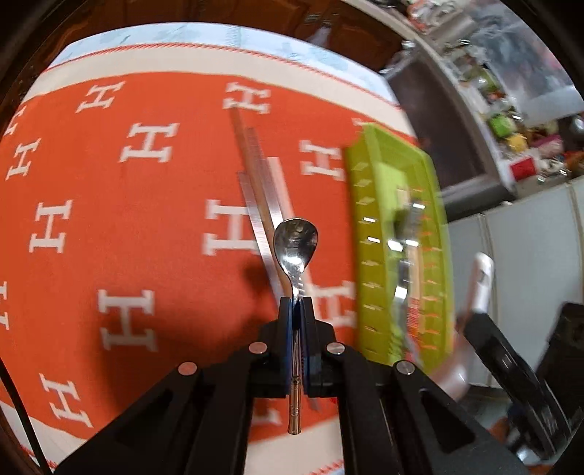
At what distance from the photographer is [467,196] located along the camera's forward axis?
0.53 m

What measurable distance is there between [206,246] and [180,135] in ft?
0.35

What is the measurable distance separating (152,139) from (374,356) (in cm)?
28.4

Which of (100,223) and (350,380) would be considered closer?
(350,380)

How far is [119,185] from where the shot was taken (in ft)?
0.45

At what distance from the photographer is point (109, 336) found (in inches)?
4.60

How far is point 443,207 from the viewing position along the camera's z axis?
626 mm

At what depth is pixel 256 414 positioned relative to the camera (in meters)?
0.15

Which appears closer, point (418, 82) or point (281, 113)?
point (281, 113)

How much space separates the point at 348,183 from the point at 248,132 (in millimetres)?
121

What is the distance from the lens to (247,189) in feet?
0.61

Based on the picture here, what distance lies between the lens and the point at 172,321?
0.14 m

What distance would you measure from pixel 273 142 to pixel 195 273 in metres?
0.14

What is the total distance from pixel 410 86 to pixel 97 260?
39.05 inches

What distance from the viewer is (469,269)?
21.09 inches

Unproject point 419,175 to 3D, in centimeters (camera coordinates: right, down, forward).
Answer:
(18.0, -10.2, 26.6)

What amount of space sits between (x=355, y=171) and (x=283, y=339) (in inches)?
8.13

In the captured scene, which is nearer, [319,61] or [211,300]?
[211,300]

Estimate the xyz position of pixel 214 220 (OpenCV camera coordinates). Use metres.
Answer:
(-0.060, -0.022, 0.169)

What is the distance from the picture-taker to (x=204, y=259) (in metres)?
0.16

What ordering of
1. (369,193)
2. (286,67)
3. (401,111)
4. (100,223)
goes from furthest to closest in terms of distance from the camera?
(401,111), (286,67), (369,193), (100,223)

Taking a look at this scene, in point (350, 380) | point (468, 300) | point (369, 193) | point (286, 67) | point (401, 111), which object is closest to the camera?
point (350, 380)

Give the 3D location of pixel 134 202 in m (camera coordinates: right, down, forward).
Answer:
(-0.122, -0.035, 0.143)
